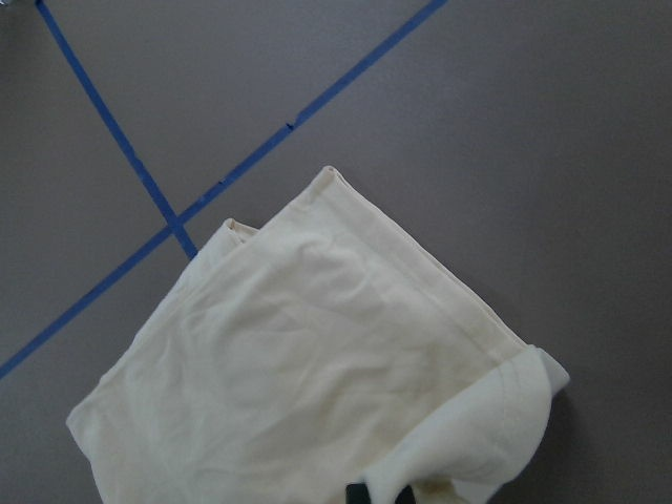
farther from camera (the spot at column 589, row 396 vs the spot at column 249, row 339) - the spot at column 249, row 339
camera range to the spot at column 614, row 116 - 32.7 cm
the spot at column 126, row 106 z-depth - 46.1 cm
